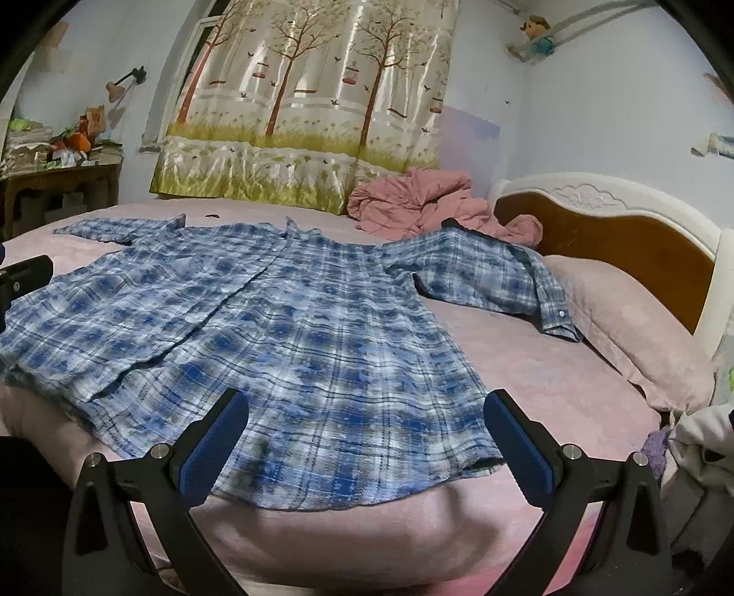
Prompt: How far away does point (253, 395) sit from the point where this was shot?
Response: Close to 0.176 meters.

Prompt: Tell me the distance from the viewpoint to point (379, 234).
Response: It's 1.051 meters away.

Prompt: Who's farther from the camera here, point (337, 208) or point (589, 397)?
Response: Point (337, 208).

